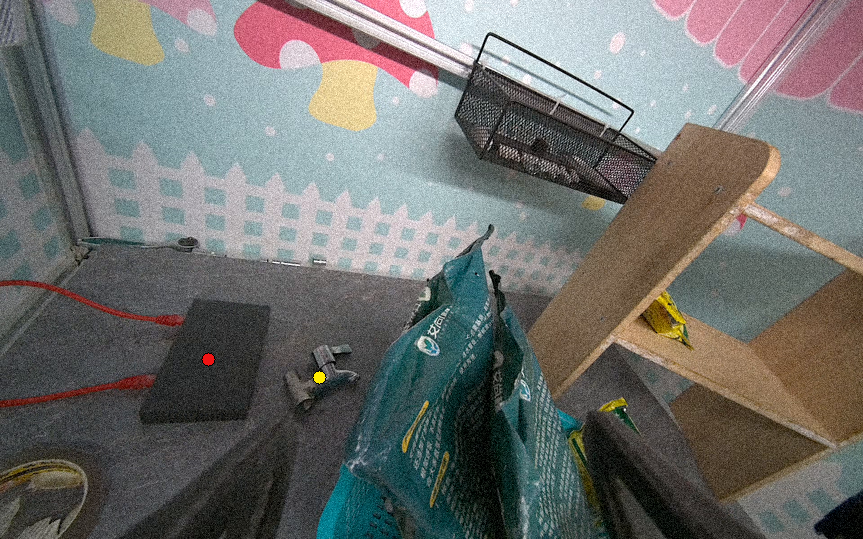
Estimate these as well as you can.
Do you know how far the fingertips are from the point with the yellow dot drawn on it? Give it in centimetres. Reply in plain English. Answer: From the fingertips, the distance to the point with the yellow dot drawn on it comes to 40.6 cm.
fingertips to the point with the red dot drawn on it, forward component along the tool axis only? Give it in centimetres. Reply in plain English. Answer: The remaining forward travel before the fingers are even with the point with the red dot drawn on it is 22.8 cm.
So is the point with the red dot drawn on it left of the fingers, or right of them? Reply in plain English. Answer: Relative to the gripper, the point with the red dot drawn on it is on the left.
